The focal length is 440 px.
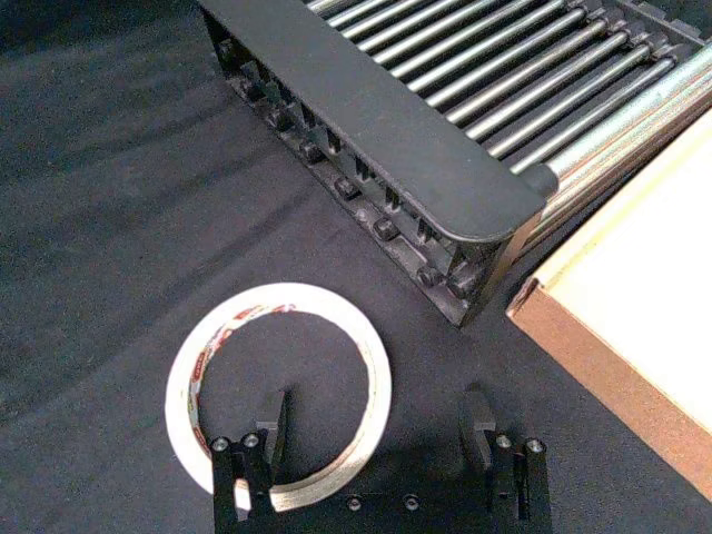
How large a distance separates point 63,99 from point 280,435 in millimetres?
263

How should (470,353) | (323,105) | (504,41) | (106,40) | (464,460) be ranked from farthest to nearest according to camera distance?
1. (106,40)
2. (504,41)
3. (470,353)
4. (464,460)
5. (323,105)

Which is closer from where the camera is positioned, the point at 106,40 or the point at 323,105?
the point at 323,105

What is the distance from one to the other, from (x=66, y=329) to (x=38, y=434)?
47mm

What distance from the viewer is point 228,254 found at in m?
0.221

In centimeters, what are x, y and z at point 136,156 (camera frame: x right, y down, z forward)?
(-13.0, -6.9, 25.4)

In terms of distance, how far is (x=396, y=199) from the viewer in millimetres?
196

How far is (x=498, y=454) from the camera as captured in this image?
5.89 inches

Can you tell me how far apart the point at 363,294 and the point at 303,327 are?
3.2 cm

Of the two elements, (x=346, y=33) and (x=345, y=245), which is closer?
(x=345, y=245)

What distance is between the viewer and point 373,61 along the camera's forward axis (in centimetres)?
15.2

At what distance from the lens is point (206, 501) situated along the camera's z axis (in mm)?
168

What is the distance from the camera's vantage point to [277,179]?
9.52 inches

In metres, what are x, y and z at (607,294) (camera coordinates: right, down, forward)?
(0.115, 0.010, 0.202)

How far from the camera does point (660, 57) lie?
0.846 ft

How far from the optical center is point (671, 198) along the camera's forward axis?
0.738 feet

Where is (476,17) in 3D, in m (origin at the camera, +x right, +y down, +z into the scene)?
(0.079, -0.172, 0.291)

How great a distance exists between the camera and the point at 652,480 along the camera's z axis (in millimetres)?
167

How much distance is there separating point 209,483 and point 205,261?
0.103 meters

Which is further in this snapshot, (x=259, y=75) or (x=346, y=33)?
(x=346, y=33)

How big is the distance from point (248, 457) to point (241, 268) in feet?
0.313

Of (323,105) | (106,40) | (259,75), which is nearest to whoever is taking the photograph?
(323,105)

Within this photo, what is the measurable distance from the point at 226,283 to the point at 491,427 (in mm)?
135
